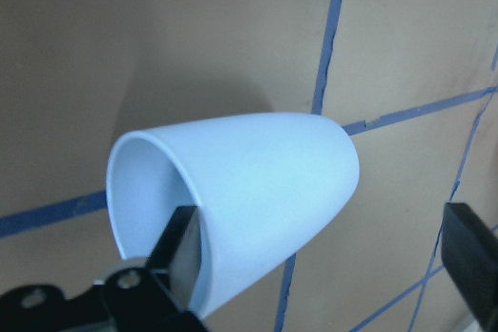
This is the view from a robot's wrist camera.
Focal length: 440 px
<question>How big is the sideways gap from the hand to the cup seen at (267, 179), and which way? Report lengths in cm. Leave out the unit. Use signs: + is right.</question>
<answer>-2.0</answer>
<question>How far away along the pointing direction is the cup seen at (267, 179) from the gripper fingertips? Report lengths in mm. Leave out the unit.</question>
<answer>13</answer>
